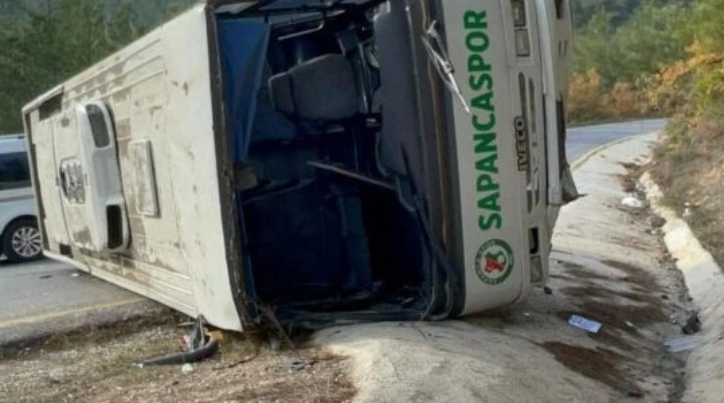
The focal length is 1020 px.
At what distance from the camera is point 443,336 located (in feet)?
21.4

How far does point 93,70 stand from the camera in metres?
9.12

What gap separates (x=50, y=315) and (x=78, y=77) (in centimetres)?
224

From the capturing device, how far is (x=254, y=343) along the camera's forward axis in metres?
6.96

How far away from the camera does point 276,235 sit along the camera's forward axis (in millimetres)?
7785

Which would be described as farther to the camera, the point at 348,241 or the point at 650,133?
the point at 650,133

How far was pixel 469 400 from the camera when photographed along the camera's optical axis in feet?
17.8

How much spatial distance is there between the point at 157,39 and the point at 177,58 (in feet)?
1.75

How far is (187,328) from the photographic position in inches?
331

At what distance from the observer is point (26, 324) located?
9.03 metres

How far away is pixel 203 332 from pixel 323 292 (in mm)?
1019

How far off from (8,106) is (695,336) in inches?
978

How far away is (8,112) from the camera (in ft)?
96.6

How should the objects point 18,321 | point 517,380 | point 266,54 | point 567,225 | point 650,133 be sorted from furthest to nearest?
1. point 650,133
2. point 567,225
3. point 18,321
4. point 266,54
5. point 517,380

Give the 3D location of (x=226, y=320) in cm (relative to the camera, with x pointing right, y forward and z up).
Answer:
(-91, 683, -80)

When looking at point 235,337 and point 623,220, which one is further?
point 623,220

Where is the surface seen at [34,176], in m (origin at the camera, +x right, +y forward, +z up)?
(-3.86, 12.13, 0.29)

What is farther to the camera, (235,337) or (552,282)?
(552,282)

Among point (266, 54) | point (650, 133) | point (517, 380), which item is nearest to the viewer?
point (517, 380)

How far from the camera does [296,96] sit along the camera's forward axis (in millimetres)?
7362

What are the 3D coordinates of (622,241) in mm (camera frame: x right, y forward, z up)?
(3463, 13417, -526)

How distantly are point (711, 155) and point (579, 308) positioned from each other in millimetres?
11231

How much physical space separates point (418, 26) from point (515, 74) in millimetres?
728
